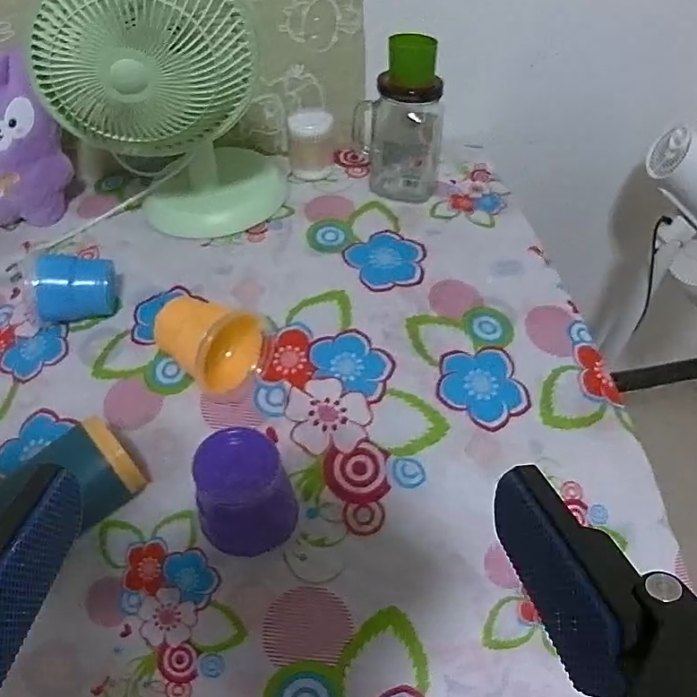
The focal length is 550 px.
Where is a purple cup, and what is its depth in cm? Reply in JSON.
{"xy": [248, 512], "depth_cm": 31.1}
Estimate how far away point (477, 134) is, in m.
0.707
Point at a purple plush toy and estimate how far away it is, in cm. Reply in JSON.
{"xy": [24, 173], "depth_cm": 59.2}
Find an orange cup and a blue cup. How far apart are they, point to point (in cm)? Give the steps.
Orange cup: at (219, 342), depth ~ 44.1 cm
Blue cup: at (69, 286), depth ~ 48.3 cm
Gap across the image ~ 15.5 cm
Depth gap = 48.3 - 44.1 = 4.2 cm
Straight-line distance = sqrt(gap across the image**2 + depth gap**2) = sqrt(15.5**2 + 4.2**2) = 16.1 cm
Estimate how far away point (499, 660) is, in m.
0.283
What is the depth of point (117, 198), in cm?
66.8
